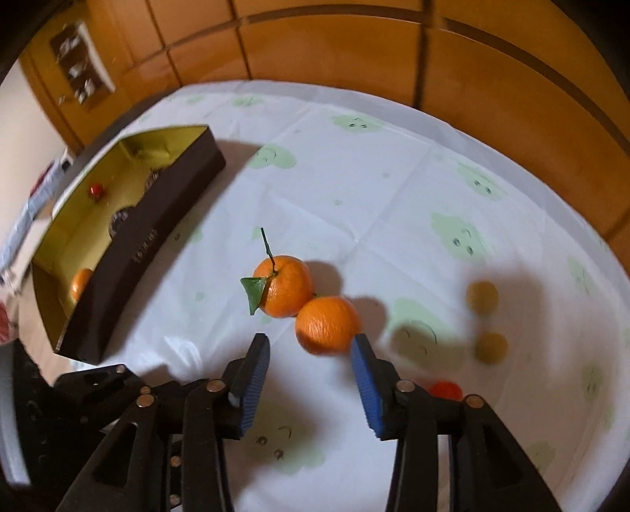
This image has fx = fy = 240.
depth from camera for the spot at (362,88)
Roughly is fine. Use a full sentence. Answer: The camera sees the spot at (362,88) at a depth of 0.30 m.
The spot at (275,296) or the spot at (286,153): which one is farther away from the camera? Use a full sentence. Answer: From the camera's viewpoint, the farther of the spot at (275,296) and the spot at (286,153) is the spot at (286,153).
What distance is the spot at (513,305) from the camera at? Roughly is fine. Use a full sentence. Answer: In camera coordinates, the spot at (513,305) has a depth of 0.15 m.
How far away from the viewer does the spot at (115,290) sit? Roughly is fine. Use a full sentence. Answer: The depth at the spot at (115,290) is 0.17 m.
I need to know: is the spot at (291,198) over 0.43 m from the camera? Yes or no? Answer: no
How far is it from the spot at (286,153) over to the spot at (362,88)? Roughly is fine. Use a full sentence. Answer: The distance of the spot at (286,153) from the spot at (362,88) is about 0.21 m.
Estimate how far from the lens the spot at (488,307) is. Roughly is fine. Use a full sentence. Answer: The photo places the spot at (488,307) at a depth of 0.14 m.
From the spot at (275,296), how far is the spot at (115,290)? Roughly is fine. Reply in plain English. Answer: Straight-line distance, the spot at (275,296) to the spot at (115,290): 0.16 m.
